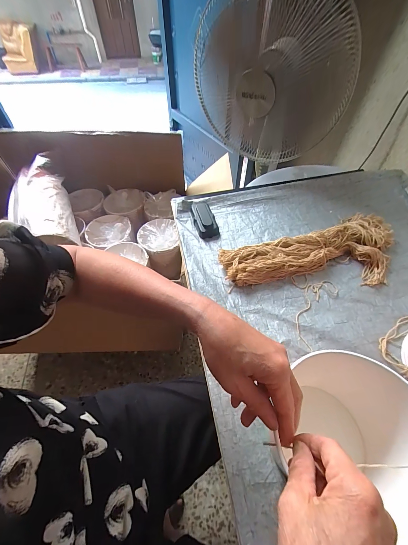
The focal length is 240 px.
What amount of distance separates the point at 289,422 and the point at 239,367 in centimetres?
8.1

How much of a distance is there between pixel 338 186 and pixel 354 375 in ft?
1.793

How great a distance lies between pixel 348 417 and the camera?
330 millimetres

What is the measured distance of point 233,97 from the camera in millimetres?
1913

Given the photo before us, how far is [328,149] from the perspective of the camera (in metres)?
1.042

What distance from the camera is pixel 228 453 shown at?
33.5cm

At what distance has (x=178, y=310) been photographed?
0.839ft

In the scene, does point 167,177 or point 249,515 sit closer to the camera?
point 249,515

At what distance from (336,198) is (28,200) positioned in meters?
0.878

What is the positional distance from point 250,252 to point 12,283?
404 millimetres

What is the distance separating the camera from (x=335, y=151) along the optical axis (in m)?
1.038

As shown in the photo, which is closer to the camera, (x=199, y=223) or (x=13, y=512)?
(x=13, y=512)

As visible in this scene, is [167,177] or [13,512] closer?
[13,512]

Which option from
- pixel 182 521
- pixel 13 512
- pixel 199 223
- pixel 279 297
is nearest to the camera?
pixel 13 512

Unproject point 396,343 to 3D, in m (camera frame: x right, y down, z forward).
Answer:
(0.339, 0.125, 0.423)

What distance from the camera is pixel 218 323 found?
23.8 cm

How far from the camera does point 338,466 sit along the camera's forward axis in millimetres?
184

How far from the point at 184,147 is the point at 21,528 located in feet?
5.386

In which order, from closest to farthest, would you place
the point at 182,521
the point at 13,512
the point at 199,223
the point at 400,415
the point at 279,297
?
the point at 13,512 < the point at 400,415 < the point at 279,297 < the point at 199,223 < the point at 182,521

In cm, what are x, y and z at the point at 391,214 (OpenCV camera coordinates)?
(49.1, -15.2, 63.0)

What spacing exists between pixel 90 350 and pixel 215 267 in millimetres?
509

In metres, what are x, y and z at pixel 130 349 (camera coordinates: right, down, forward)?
(-0.234, 0.244, 0.763)

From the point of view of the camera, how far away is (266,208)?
0.638 metres
